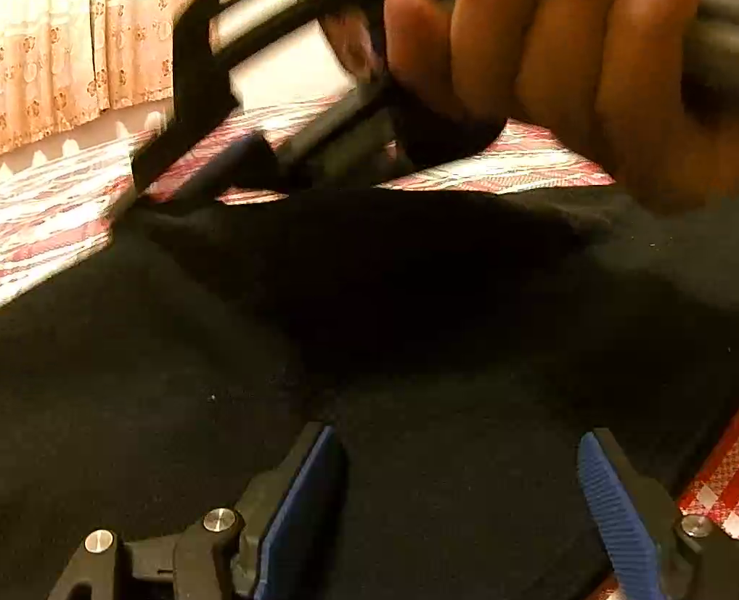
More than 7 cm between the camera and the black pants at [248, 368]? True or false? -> true
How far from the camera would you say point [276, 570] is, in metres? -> 0.071
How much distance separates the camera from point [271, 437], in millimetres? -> 126
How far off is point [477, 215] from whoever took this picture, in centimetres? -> 17.7
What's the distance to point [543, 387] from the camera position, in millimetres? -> 134
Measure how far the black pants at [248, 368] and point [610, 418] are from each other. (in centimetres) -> 11.6
